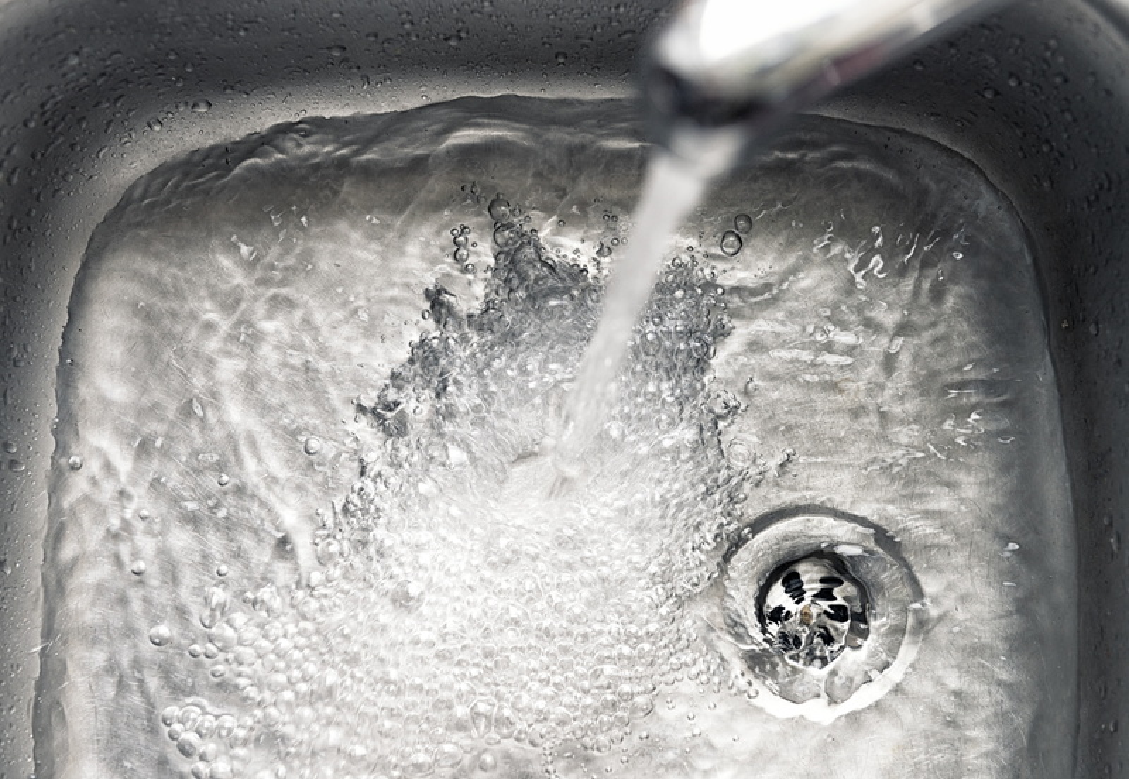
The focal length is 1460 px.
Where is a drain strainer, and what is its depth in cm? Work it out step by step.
Pixel: (816, 614)
Edges: (779, 512), (853, 710)
Size in the image = sqrt((853 - 779)**2 + (710 - 512)**2) = 211 px
True size ~ 8.0 cm
Distance from the camera = focal length * true size / size in the image = 1460 * 8.0 / 211 = 55.4 cm
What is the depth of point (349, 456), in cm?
55.9
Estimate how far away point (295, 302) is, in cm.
56.9
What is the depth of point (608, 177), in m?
0.578
